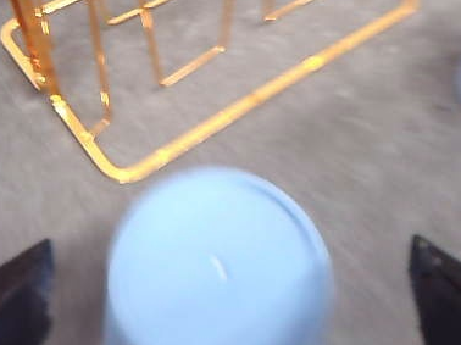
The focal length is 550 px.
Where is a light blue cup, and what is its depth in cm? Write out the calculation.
Position in the image: (221, 293)
Endpoints: (107, 291), (332, 291)
Size in the image = 332 - 107 = 225 px
Real size: about 5.8 cm
Distance = focal length * real size / size in the image = 550 * 5.8 / 225 = 14.2 cm
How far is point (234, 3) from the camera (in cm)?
35.1
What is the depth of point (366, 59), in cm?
33.2
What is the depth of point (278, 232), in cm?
14.9
